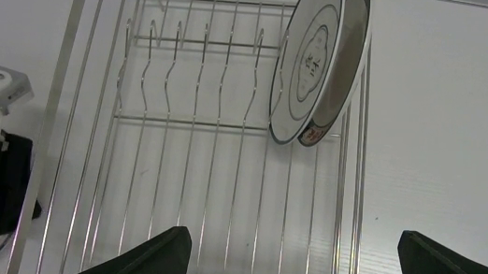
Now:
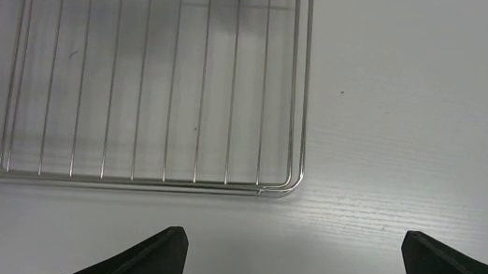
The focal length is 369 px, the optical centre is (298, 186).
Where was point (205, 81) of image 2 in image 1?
[260, 206]
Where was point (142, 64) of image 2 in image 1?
[207, 188]
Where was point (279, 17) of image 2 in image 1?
[324, 148]
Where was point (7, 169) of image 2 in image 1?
out of view
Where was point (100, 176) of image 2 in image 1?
out of view
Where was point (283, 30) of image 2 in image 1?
[328, 162]
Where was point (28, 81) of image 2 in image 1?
[109, 199]
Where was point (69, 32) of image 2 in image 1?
[146, 157]
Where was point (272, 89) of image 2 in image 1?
[318, 214]
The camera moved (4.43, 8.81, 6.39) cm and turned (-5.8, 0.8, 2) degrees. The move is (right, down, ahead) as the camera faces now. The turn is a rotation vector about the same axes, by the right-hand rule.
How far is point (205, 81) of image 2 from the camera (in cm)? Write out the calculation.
Same point in image 1: (260, 206)
Lens distortion: small
With the camera's turn undone = (260, 206) rotated by (5.8, -0.8, -2) degrees = (255, 170)
Parallax in y = 170 - 81 = 89 px
Pixels from centre = 170 - 186 = -16 px
Depth = (focal length * move down - pixels from centre * move ahead) / parallax = (369 * 8.81 - (-16) * 6.39) / 89 = (3250.89 - (-102.24)) / 89 = 3353.13 / 89 = 37.7 cm
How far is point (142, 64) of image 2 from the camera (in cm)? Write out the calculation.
Same point in image 1: (207, 188)
Lens distortion: small
With the camera's turn undone = (207, 188) rotated by (5.8, -0.8, -2) degrees = (201, 154)
Parallax in y = 154 - 64 = 90 px
Pixels from centre = 154 - 186 = -32 px
Depth = (focal length * move down - pixels from centre * move ahead) / parallax = (369 * 8.81 - (-32) * 6.39) / 90 = (3250.89 - (-204.48)) / 90 = 3455.37 / 90 = 38.4 cm
